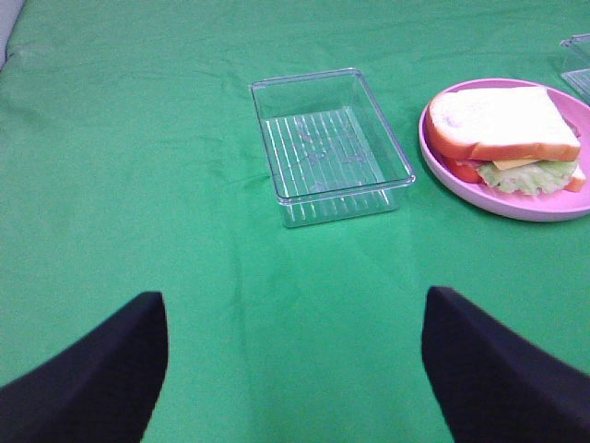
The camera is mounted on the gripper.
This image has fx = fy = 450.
Estimate how much forward motion is left before the fingertips come level with the bread slice near (480, 124).
A) 35.8 centimeters
B) 74.2 centimeters
C) 17.3 centimeters
=> A) 35.8 centimeters
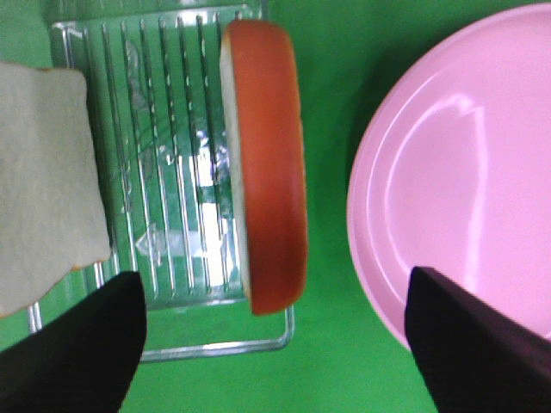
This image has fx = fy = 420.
Estimate how much forward motion is left before the fingertips come level with the plate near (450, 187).
A) 13.3 centimeters
B) 8.9 centimeters
=> A) 13.3 centimeters
